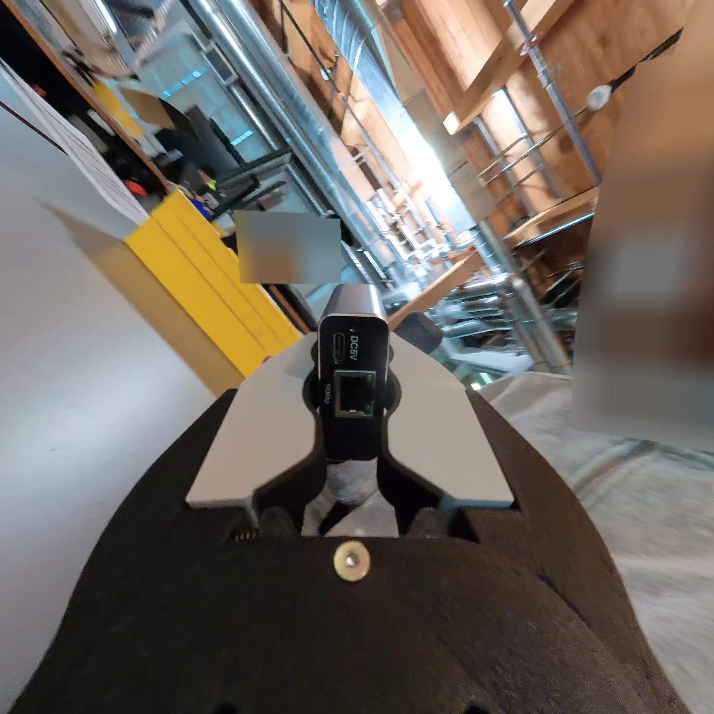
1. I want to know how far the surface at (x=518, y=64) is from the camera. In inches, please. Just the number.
90.2
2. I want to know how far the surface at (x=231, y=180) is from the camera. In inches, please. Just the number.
43.4
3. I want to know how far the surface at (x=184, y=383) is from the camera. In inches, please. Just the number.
10.8
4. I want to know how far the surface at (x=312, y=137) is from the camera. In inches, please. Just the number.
184.4
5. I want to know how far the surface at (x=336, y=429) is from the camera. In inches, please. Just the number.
4.1
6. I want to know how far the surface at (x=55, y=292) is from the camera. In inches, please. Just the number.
8.0
